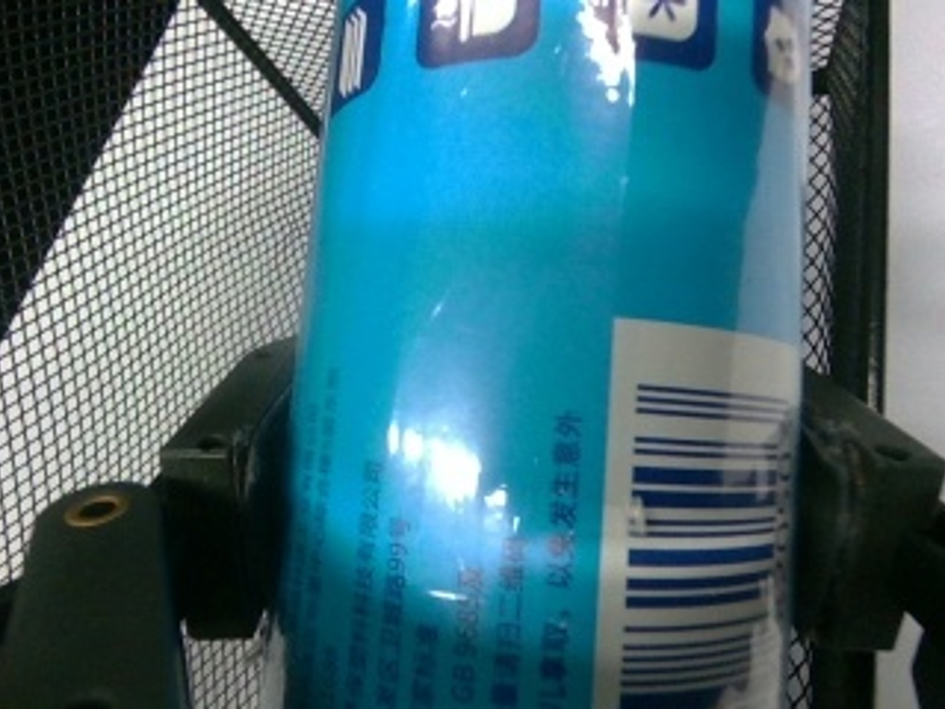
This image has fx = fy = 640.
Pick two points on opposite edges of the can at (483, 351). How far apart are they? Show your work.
Physical size ≈ 5.4 cm
Opposite edges: (303, 347), (799, 360)
Apparent size = √((799 − 303)² + (360 − 347)²) = 496 px
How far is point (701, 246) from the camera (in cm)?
6.1
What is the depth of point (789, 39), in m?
0.07
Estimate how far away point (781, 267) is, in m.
0.07
